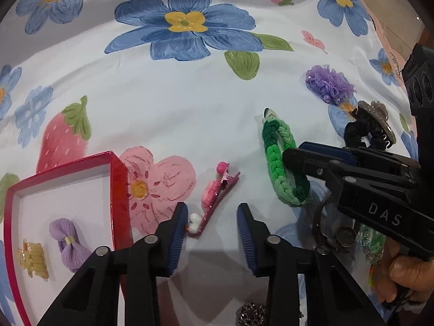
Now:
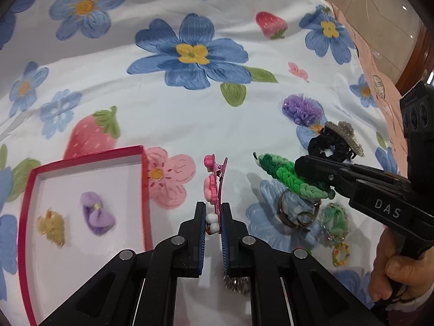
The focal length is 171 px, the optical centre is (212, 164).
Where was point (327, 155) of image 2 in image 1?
[366, 145]
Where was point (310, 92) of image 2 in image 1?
[331, 64]
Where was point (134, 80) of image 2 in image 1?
[113, 60]
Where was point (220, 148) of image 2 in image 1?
[231, 142]
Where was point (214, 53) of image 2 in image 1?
[213, 19]
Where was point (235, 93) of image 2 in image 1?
[245, 62]
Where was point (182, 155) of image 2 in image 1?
[174, 158]
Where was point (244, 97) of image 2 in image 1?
[257, 67]
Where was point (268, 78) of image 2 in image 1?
[282, 45]
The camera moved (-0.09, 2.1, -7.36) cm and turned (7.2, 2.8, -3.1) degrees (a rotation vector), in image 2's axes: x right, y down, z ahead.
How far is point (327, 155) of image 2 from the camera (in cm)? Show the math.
In image 1: (366, 145)
Lens distortion: too large to triangulate
Depth ~ 23.0 cm
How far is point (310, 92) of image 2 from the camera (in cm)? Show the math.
In image 1: (331, 64)
Lens distortion: too large to triangulate
Depth ~ 36.7 cm
